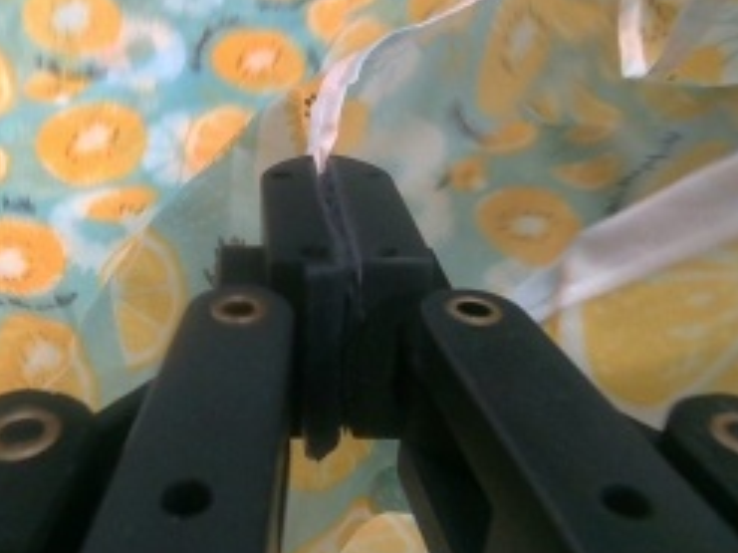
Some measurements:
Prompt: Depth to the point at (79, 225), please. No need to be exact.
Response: About 25 cm.

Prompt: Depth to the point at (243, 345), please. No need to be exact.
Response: About 7 cm.

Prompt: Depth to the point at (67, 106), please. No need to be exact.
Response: About 28 cm.

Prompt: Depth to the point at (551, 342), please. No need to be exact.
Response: About 8 cm.

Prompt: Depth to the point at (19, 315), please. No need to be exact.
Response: About 22 cm.

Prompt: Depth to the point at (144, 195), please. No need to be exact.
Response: About 26 cm.

